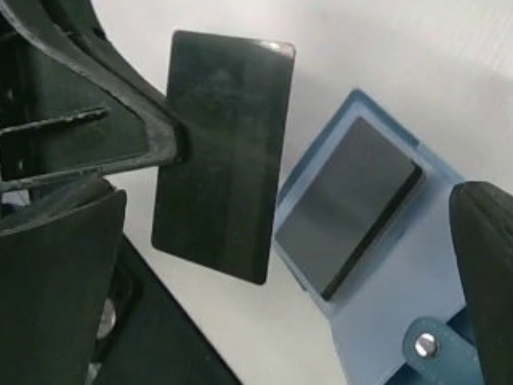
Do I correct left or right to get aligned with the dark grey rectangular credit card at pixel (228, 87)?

My answer: left.

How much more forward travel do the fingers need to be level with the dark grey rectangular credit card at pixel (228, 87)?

6.5cm ahead.

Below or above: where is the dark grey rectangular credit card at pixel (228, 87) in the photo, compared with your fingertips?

In the photo, the dark grey rectangular credit card at pixel (228, 87) is above the fingertips.

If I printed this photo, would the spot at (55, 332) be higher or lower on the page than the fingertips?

In the photo, the spot at (55, 332) appears lower than the fingertips.

